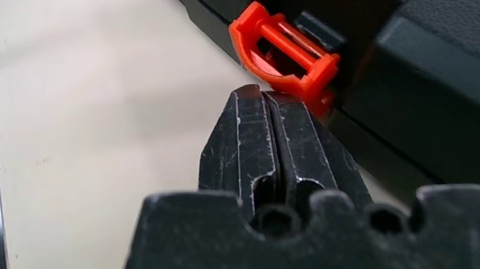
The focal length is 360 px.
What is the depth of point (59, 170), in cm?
12.3
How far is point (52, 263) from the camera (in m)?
0.108
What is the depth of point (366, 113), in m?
0.093
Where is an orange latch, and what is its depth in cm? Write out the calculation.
Position in the image: (286, 55)
Edges: (235, 20), (333, 91)
Span in pixels = √((333 − 235)² + (91 − 20)²) = 121 px
True span ≈ 3.5 cm
Depth = focal length × true span ÷ span in pixels = 360 × 3.5 ÷ 121 = 10.4 cm
